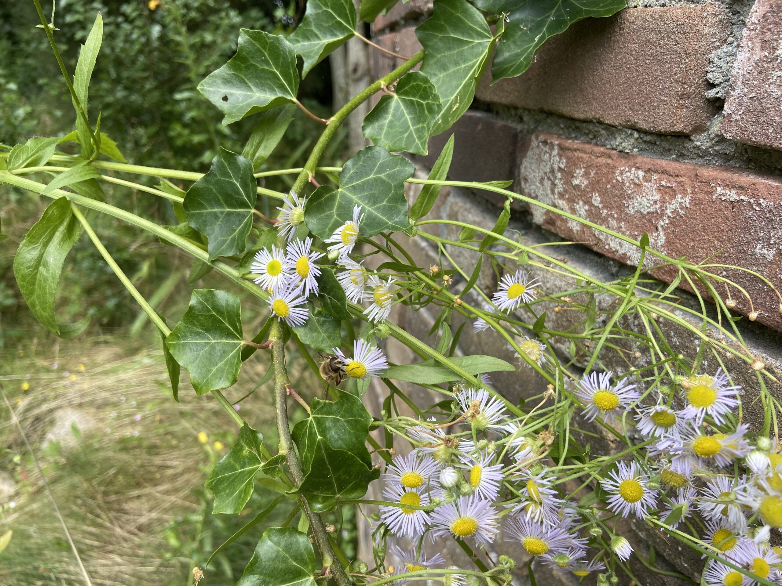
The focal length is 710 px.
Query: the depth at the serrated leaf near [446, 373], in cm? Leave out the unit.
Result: 21.8
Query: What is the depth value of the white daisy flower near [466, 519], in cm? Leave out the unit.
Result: 19.8
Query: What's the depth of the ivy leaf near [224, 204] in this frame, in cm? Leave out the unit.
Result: 23.7
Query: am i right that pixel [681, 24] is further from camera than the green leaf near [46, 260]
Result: nope
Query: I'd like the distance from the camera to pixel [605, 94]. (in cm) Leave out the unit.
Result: 24.9
